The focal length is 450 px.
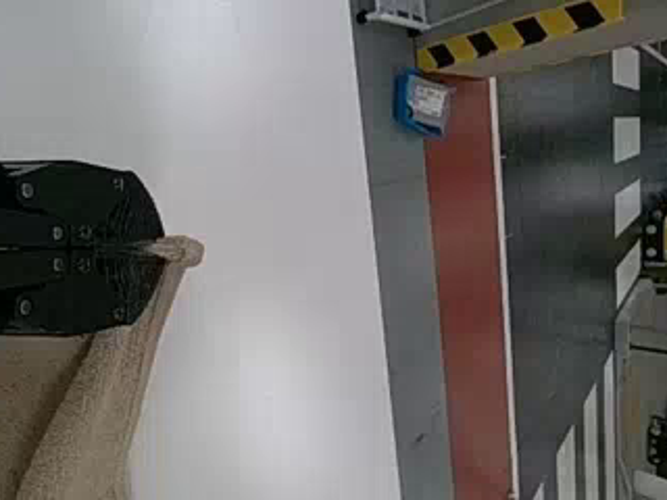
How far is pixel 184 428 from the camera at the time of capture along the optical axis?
0.344 metres

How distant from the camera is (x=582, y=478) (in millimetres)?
4734

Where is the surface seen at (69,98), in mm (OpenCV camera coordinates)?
(-170, -97, 281)

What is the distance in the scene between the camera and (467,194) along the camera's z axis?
2556mm

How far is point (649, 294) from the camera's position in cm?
739.2

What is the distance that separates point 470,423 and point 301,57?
266.1 cm

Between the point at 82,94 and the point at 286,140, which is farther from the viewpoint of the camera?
the point at 286,140

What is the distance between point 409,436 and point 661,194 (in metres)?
9.769

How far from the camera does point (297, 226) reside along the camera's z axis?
0.427m

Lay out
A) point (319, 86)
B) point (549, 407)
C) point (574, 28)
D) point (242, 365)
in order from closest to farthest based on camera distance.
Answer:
point (242, 365)
point (319, 86)
point (574, 28)
point (549, 407)

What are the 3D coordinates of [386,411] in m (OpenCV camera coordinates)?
(0.063, 0.193, 0.543)

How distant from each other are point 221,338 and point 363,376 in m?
0.199

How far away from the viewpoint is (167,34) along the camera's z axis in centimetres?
32.8

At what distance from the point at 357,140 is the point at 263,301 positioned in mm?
204

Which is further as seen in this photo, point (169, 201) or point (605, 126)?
point (605, 126)

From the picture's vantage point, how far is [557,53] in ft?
6.981

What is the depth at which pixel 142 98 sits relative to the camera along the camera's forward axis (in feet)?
1.040

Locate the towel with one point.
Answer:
(96, 415)
